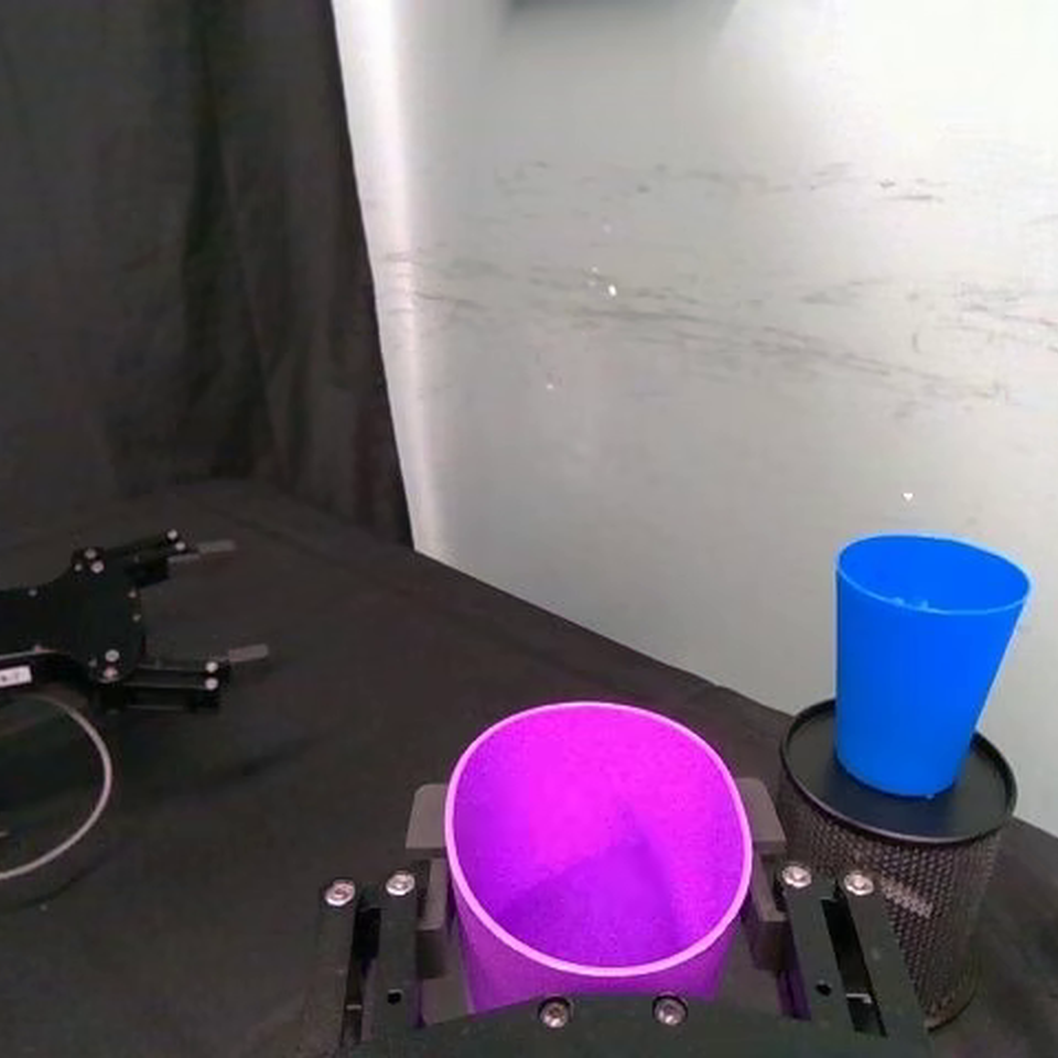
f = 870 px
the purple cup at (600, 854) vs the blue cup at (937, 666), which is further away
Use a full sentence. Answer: Of the purple cup at (600, 854) and the blue cup at (937, 666), the more distant from the viewpoint is the blue cup.
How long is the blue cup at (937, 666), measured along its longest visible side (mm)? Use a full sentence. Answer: Measured along its longest side, the blue cup at (937, 666) is about 95 mm.
